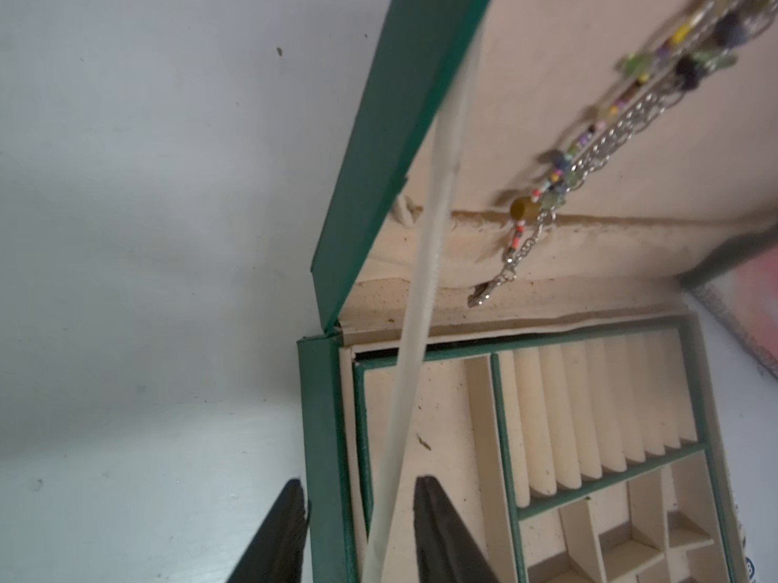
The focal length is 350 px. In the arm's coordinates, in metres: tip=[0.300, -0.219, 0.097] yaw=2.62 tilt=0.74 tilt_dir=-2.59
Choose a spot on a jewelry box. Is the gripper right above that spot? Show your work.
Jewelry box: at (323, 445)
Spot straight below the gripper: (324, 459)
Offset right in the image ≈ 0.004 m
Offset up in the image ≈ 0.001 m
Image right, in the arm's axes = (cos(yaw), sin(yaw)) = (cos(2.62), sin(2.62)) = (-0.867, 0.498)
Image up, in the arm's axes = (-sin(yaw), cos(yaw)) = (-0.498, -0.867)
Move = offset right * image right + offset up * image up = 0.004 * (-0.867, 0.498) + 0.001 * (-0.498, -0.867) = (-0.004, 0.001) m
Goal = tip + move = (0.300, -0.219) + (-0.004, 0.001) = (0.296, -0.218) m
Distance to move = sqrt((-0.004)^2 + 0.001^2) = 0.004 m
Lined up (within 0.02 m)? 0.004 < 0.02, so yes
